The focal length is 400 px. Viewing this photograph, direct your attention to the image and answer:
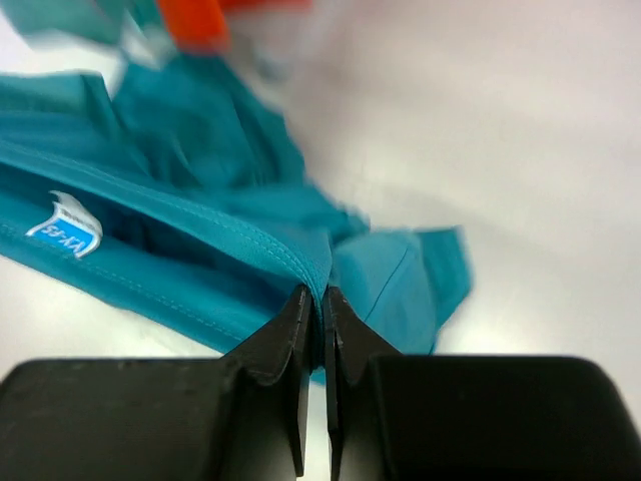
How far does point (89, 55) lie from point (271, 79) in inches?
7.96

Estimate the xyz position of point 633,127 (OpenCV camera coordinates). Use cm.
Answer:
(24.7, -8.7, 30.5)

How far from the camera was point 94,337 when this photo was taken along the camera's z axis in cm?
35.0

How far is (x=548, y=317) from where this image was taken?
0.292m

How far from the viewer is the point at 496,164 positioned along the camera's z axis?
0.317m

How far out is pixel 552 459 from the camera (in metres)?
0.029

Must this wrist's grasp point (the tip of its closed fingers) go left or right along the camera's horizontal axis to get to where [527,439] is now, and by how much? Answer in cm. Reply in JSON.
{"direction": "right", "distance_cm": 1.6}

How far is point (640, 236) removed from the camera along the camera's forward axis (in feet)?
0.952

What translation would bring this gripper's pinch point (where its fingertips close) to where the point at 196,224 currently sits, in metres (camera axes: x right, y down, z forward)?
(-0.047, -0.026, 0.005)

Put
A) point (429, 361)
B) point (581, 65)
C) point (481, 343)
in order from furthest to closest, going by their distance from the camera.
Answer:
point (581, 65) → point (481, 343) → point (429, 361)

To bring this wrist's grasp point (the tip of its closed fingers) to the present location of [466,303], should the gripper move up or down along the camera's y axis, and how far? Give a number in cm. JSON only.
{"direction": "down", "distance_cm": 2.9}

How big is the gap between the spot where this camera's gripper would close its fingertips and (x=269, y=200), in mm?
162

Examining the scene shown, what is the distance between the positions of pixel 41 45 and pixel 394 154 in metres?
0.394

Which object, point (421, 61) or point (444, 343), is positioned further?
point (421, 61)

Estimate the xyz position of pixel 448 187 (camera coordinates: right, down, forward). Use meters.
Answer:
(0.107, -0.042, 0.321)

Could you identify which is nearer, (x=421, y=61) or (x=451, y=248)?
(x=451, y=248)

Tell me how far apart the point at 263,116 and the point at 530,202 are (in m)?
0.233

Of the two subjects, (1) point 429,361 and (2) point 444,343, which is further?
(2) point 444,343

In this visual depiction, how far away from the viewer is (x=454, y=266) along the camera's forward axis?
30.5cm

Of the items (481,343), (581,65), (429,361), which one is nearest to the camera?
(429,361)

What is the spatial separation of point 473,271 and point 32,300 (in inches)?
15.54

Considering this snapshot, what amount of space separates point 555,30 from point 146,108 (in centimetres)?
36.2

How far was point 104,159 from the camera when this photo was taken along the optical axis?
0.878 feet

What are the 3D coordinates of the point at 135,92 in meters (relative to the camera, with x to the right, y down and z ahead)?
(-0.171, -0.138, 0.368)

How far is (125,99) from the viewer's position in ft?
1.202

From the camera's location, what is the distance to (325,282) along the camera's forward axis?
0.436ft

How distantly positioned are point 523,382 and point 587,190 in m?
0.335
